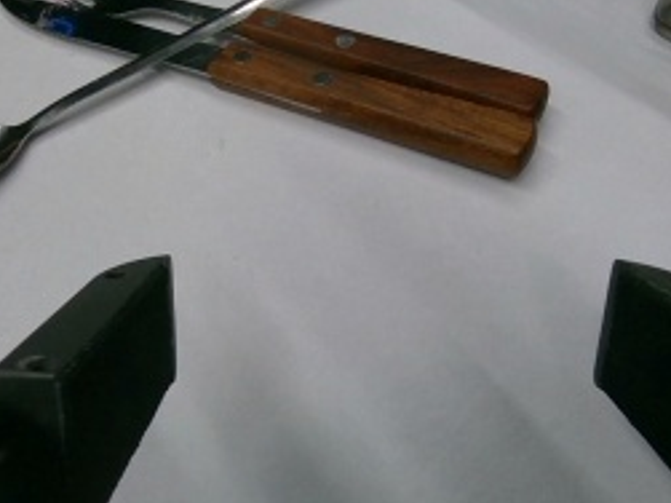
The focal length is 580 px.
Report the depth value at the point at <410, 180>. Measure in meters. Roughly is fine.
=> roughly 0.15 m
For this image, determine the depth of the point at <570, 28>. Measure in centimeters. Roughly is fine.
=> roughly 19 cm
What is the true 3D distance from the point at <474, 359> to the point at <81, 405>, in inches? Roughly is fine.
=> roughly 3 in
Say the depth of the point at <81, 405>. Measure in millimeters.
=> roughly 65 mm
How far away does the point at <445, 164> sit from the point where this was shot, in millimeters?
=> roughly 156 mm
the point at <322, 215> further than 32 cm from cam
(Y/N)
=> N
